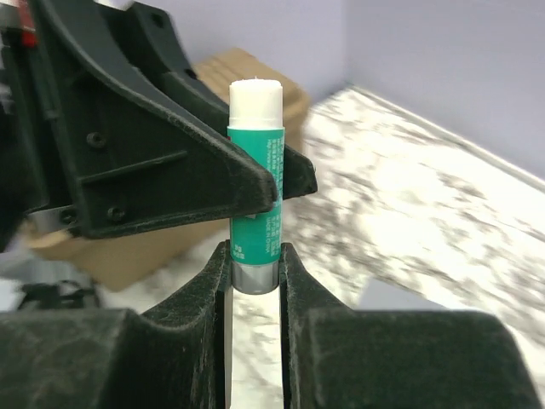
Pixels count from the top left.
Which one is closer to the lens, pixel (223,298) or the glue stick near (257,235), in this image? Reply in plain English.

I'd say pixel (223,298).

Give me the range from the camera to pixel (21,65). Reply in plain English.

That's 134 mm.

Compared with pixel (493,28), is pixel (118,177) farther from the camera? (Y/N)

N

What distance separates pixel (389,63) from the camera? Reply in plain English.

737 mm.

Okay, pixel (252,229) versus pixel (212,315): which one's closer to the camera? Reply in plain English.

It's pixel (212,315).

